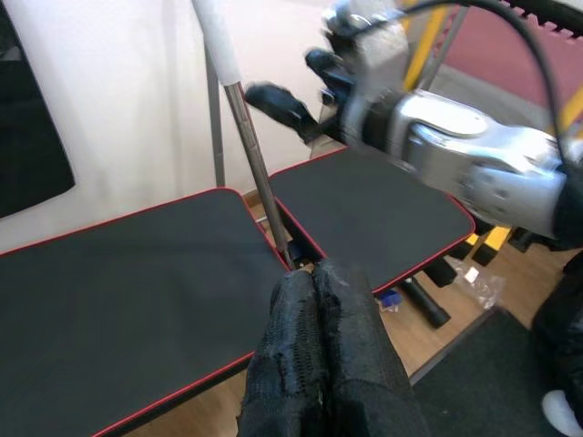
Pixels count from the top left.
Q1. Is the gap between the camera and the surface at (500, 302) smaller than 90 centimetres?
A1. No

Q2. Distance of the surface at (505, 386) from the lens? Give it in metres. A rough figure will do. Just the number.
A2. 0.94

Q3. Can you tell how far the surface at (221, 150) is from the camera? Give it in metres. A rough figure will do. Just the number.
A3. 0.76

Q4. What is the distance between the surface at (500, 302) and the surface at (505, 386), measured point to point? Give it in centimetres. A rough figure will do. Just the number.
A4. 26

